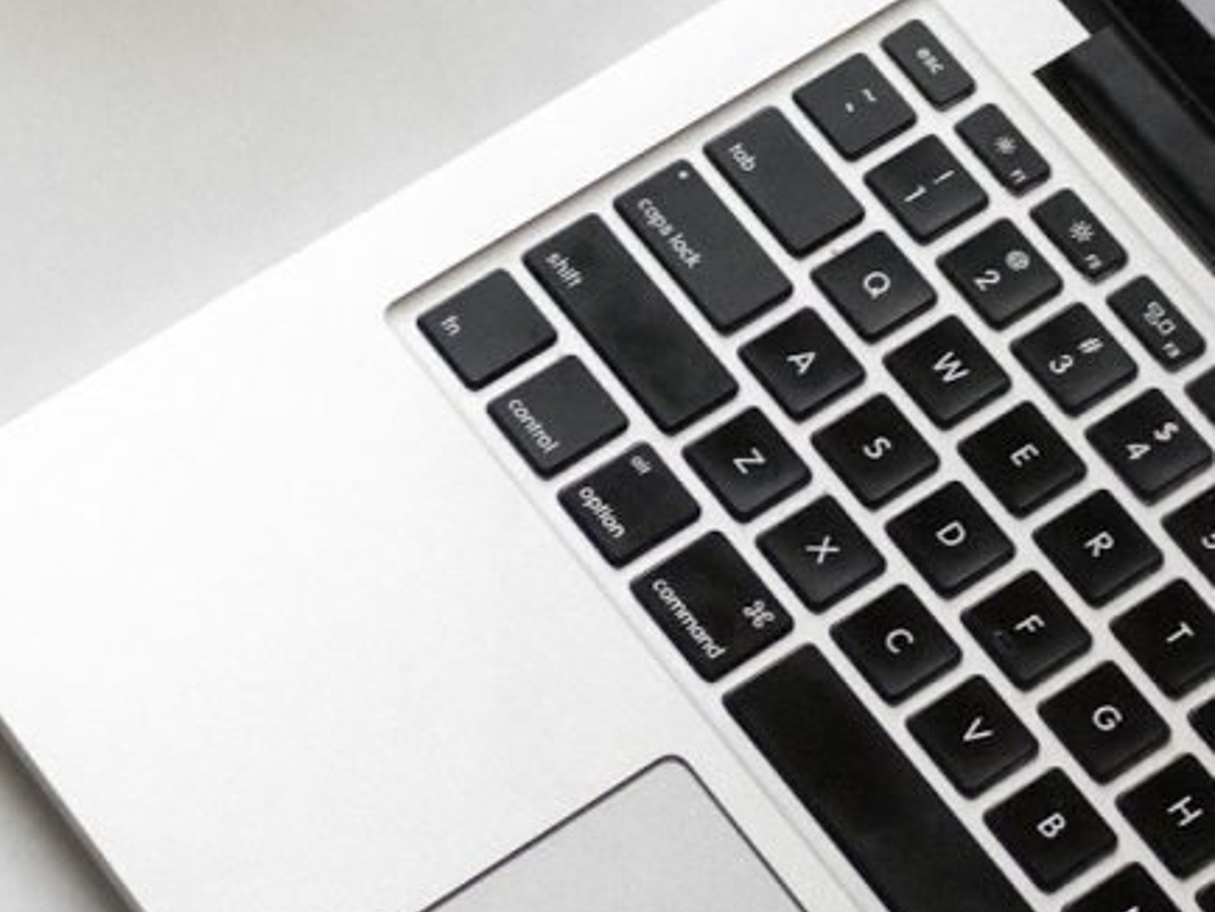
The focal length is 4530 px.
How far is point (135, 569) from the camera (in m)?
0.721
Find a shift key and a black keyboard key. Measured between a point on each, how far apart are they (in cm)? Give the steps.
Shift key: at (631, 323), depth: about 73.3 cm
Black keyboard key: at (956, 905), depth: about 69.9 cm
Difference in the image plane: about 10.2 cm
Depth difference = 73.3 - 69.9 = 3.4 cm
Distance = sqrt(difference in the image plane^2 + depth difference^2) = sqrt(10.2^2 + 3.4^2) = 10.8 cm
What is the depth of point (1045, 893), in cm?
70.1
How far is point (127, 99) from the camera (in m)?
0.766
